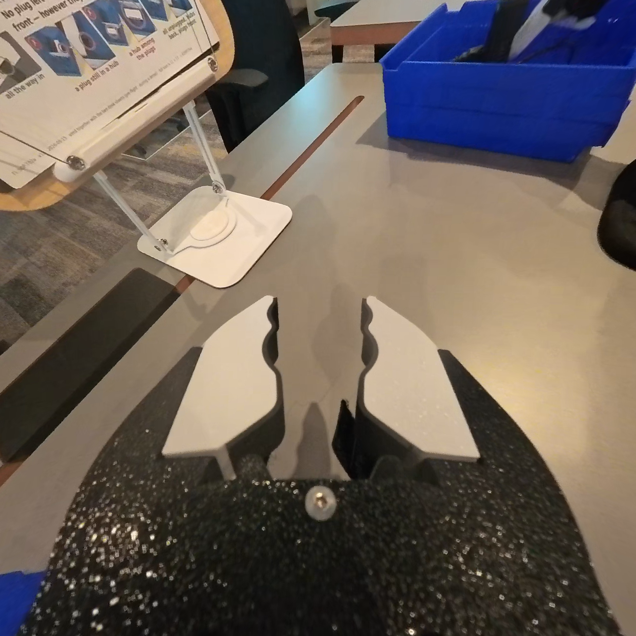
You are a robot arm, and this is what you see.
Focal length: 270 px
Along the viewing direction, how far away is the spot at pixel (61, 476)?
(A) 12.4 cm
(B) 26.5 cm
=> B
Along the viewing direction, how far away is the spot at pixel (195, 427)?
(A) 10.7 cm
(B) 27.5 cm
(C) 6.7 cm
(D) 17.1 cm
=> C
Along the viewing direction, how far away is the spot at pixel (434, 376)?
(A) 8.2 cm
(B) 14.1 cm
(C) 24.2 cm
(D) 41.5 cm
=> A
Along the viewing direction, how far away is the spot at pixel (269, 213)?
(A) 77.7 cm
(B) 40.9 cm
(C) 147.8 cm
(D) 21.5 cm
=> B
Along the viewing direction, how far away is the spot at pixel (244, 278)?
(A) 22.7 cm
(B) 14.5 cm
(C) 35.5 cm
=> C
